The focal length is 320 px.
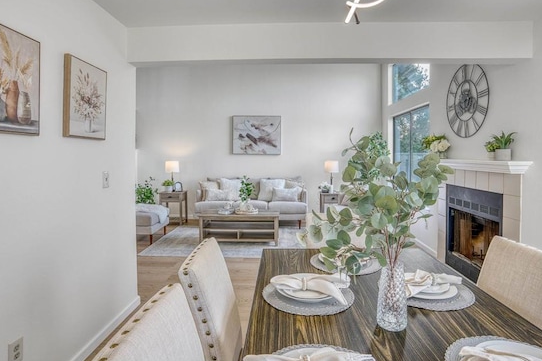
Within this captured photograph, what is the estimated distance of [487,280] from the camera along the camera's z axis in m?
1.45

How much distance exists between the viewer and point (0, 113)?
54.6 inches

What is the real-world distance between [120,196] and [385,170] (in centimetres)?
213

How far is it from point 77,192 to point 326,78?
526 cm

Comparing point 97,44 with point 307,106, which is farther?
point 307,106

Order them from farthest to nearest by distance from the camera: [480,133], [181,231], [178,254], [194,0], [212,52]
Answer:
[181,231]
[178,254]
[480,133]
[212,52]
[194,0]

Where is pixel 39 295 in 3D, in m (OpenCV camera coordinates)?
(-1.18, 0.59, 1.67)

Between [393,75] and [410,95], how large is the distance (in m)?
1.04

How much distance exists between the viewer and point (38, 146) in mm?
1635

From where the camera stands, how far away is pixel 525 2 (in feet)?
6.69

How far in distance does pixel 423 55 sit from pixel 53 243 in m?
2.72

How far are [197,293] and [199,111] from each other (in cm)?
563

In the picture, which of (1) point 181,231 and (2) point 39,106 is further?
(1) point 181,231

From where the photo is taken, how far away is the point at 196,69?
626cm

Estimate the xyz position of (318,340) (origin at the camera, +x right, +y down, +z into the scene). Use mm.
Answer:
(136, 456, 936)

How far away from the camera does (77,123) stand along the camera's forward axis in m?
1.90

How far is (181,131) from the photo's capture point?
630 centimetres

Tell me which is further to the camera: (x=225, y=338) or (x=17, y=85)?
(x=17, y=85)

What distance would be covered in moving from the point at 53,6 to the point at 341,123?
5212mm

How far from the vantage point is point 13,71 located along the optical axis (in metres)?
1.44

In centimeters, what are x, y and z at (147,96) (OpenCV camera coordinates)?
(-245, -167, 632)

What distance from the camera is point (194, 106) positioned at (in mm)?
6275

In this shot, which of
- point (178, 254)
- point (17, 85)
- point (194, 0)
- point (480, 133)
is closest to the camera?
point (17, 85)
